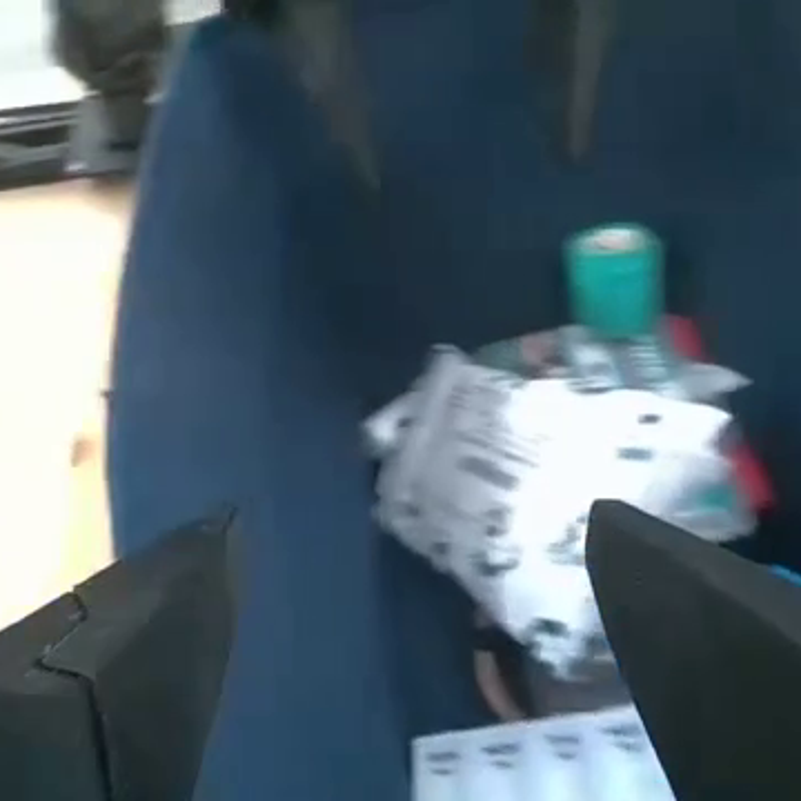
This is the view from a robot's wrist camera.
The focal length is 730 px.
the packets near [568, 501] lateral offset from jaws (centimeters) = 8 right
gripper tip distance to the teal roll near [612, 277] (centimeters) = 36
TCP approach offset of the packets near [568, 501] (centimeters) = 17
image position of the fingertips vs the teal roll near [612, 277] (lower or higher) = lower
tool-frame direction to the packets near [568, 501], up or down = down
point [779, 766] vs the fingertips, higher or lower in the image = lower
